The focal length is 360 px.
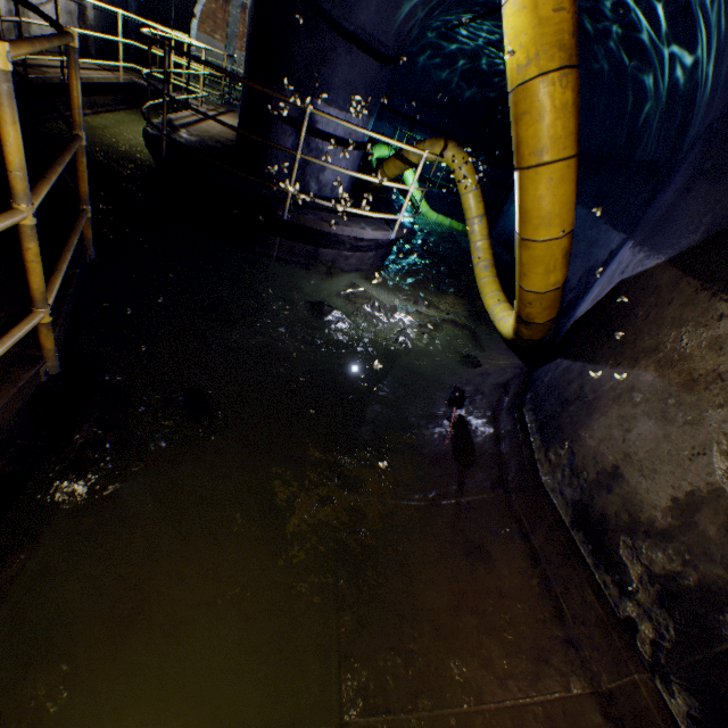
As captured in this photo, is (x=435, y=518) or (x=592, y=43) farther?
(x=592, y=43)

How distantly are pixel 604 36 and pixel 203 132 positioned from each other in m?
7.27

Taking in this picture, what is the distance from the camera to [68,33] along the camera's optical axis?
1.94 meters

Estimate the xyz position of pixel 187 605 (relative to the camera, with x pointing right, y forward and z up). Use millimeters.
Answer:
(-984, 2025, -1345)

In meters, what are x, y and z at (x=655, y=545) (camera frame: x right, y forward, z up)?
(1.58, 1.97, -0.98)

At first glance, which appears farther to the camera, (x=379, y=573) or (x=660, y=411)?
(x=379, y=573)

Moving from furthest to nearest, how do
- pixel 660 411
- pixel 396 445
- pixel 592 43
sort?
pixel 592 43 > pixel 396 445 > pixel 660 411

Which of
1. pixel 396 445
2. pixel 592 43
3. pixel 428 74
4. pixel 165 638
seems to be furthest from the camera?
pixel 428 74

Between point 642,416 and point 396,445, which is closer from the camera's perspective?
point 642,416

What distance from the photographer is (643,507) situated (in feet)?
6.77

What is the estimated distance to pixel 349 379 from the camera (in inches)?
164

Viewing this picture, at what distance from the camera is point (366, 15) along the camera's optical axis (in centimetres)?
481

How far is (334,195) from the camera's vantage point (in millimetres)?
6500

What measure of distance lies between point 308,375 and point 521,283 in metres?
2.29

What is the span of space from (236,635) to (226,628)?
6 centimetres

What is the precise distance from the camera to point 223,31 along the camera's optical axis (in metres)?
24.8

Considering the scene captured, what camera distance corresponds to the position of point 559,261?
2.91 m

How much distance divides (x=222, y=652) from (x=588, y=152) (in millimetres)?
9770

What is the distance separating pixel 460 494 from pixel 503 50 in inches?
455

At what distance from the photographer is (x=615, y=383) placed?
242 centimetres

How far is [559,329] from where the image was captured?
19.5 ft

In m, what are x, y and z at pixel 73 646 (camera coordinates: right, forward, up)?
(-1.40, 1.75, -1.36)

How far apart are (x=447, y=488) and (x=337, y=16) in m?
5.92
